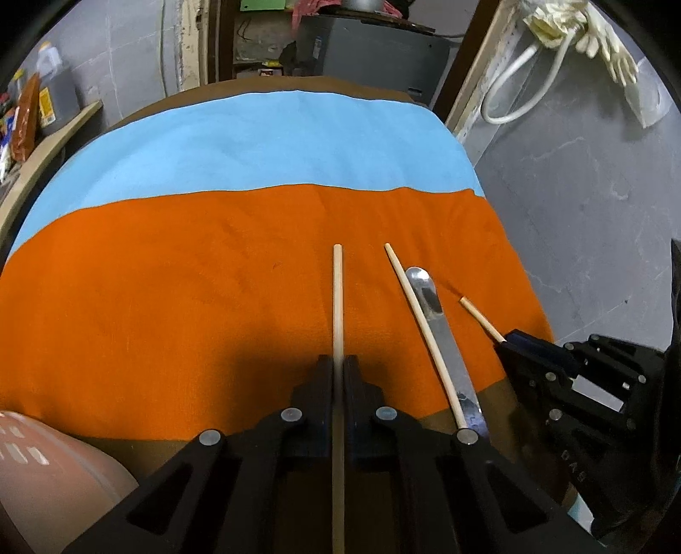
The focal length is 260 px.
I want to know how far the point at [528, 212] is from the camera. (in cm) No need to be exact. The point at [528, 212] sits about 55 cm away.
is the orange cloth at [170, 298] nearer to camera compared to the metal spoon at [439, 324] yep
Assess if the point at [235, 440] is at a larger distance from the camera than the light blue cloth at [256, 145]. nope
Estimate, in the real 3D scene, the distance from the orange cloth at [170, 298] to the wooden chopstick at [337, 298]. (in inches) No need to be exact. Approximately 4 in.
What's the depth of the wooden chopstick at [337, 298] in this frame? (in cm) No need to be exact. Approximately 14 cm.
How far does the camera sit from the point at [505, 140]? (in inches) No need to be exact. Estimated at 22 in.
